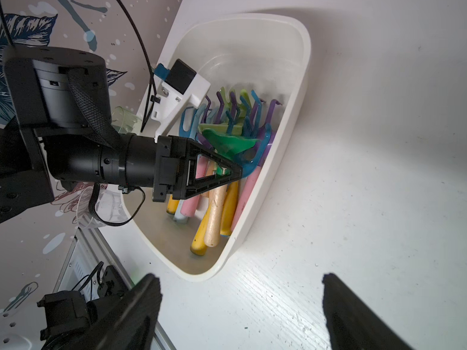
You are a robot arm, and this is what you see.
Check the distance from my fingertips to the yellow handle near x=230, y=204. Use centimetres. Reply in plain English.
The Euclidean distance from the gripper fingertips to the yellow handle near x=230, y=204 is 20.5 centimeters.

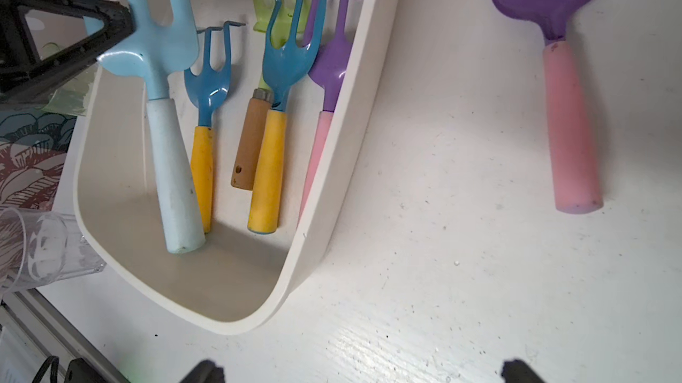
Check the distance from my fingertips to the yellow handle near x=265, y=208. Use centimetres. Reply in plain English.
The Euclidean distance from the gripper fingertips to the yellow handle near x=265, y=208 is 22.6 centimeters.

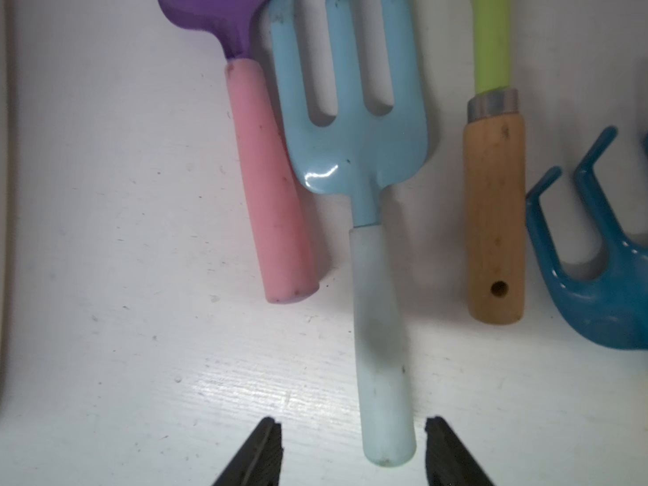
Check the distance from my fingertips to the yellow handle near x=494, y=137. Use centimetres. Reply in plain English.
The Euclidean distance from the gripper fingertips to the yellow handle near x=494, y=137 is 11.4 centimeters.

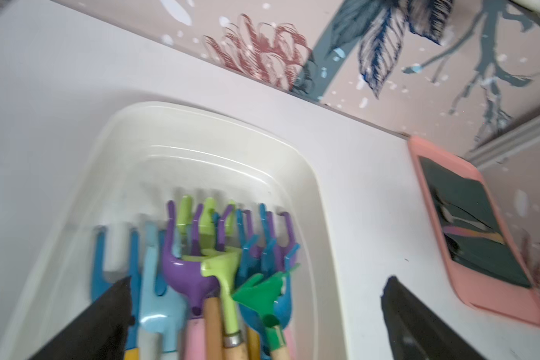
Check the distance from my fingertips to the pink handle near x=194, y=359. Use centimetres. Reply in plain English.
The Euclidean distance from the gripper fingertips to the pink handle near x=194, y=359 is 20.5 centimeters.

